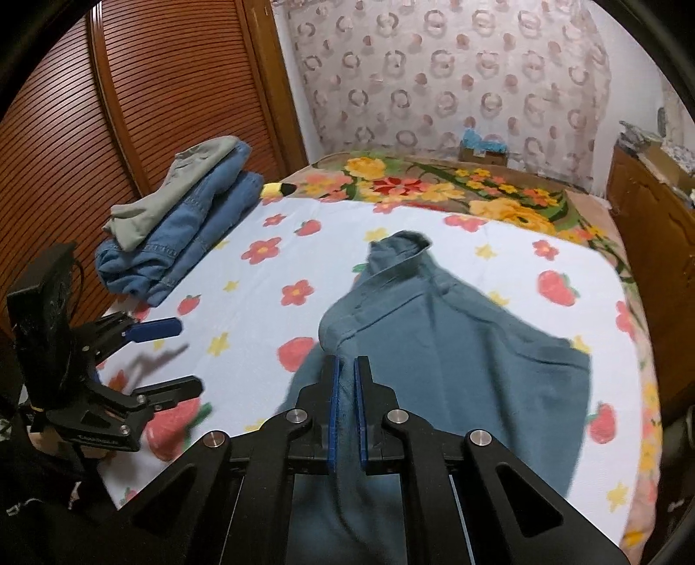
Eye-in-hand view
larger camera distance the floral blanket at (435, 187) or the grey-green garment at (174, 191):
The floral blanket
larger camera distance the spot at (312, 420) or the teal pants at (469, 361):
The teal pants at (469, 361)
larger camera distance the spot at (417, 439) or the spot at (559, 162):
The spot at (559, 162)
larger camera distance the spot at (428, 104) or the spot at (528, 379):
The spot at (428, 104)
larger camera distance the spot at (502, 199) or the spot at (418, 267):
The spot at (502, 199)
